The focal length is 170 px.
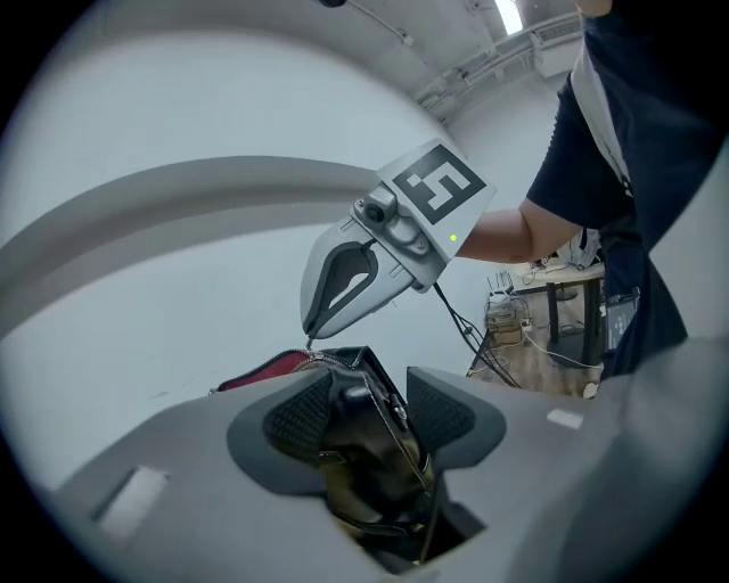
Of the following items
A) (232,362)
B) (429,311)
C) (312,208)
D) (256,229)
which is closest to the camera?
(232,362)

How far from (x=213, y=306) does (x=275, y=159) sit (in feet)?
1.469

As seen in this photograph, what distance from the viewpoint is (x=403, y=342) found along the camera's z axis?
805 millimetres

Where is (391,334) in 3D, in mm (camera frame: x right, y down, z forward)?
(113, 209, 758)

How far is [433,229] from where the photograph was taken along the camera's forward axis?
0.115 metres

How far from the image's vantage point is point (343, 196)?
2.382 ft

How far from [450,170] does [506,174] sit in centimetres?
299.1

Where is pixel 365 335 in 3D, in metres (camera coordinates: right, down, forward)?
(-0.005, 0.189, 0.670)

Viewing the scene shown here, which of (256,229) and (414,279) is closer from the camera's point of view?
(414,279)

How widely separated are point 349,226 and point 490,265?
2446mm

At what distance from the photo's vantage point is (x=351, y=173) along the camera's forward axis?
59.5cm

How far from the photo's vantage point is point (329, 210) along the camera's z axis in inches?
26.59

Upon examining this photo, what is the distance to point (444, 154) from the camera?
10.9 centimetres

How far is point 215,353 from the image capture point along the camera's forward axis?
0.360 m

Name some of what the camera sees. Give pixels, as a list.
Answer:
- bag (365, 454)

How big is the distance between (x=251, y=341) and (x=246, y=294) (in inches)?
5.36

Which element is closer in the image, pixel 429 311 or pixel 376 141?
pixel 376 141

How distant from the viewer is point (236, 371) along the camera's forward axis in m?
0.382
